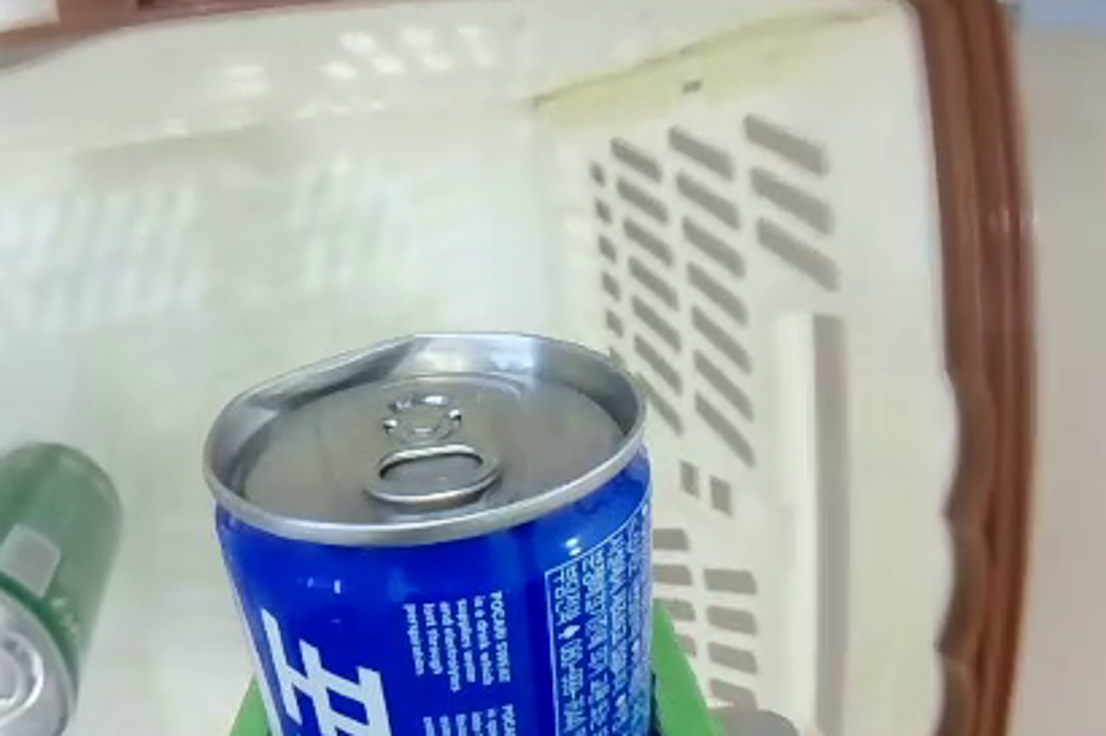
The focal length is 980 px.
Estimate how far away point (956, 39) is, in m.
0.14
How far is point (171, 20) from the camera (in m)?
0.12
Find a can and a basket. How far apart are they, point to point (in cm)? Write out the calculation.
Can: pixel (430, 494), depth ≈ 9.8 cm
Basket: pixel (95, 184), depth ≈ 29.8 cm
Offset in the image plane ≈ 13.2 cm
Depth offset = 29.8 - 9.8 = 20.0 cm
Total distance = √(offset in the image plane² + depth offset²) = √(13.2² + 20.0²) = 24.0 cm
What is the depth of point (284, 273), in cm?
31.7
